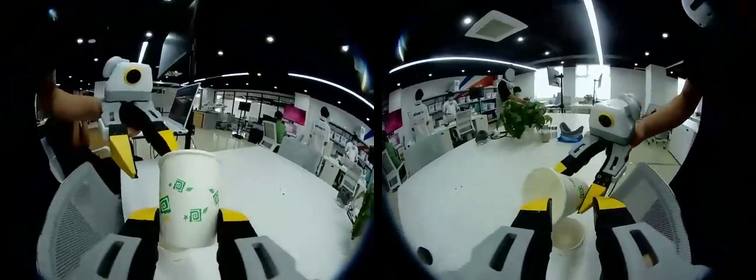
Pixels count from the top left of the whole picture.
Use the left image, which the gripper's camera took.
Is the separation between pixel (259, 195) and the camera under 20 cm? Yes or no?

No.

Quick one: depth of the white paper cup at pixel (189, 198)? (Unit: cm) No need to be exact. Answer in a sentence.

From where the picture was taken, the white paper cup at pixel (189, 198) is about 9 cm away.

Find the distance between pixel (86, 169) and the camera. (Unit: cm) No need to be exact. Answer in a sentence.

Measured from the camera, pixel (86, 169) is 22 cm away.

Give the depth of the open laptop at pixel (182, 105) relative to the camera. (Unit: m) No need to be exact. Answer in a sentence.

The depth of the open laptop at pixel (182, 105) is 0.65 m.

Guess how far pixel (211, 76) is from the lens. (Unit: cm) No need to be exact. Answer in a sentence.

Along the camera's viewing axis, pixel (211, 76) is 456 cm out.

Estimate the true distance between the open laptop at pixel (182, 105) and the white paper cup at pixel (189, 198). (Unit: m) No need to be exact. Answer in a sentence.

The segment joining the open laptop at pixel (182, 105) and the white paper cup at pixel (189, 198) has a length of 0.63 m.

